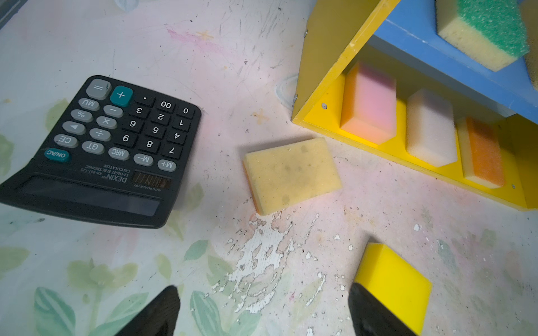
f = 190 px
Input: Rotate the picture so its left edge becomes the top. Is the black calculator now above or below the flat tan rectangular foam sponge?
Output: Above
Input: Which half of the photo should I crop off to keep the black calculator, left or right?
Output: Right
